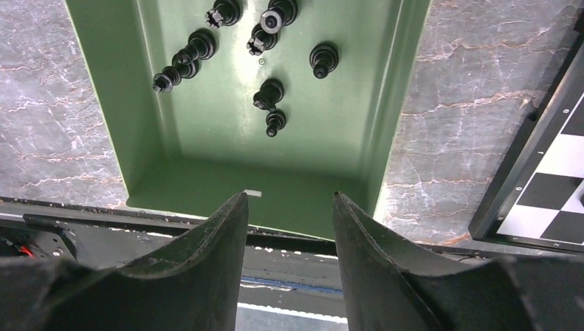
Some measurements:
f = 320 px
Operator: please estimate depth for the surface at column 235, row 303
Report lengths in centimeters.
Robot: 11.3 cm.
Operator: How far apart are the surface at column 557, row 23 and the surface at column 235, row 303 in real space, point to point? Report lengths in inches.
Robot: 9.0 in.
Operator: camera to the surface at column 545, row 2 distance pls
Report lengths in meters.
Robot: 0.176 m.
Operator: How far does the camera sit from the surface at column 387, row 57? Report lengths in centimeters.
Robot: 20.7 cm.
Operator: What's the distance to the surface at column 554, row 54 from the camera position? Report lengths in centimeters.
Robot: 19.0 cm.
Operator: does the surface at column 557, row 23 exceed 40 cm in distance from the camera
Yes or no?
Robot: No.
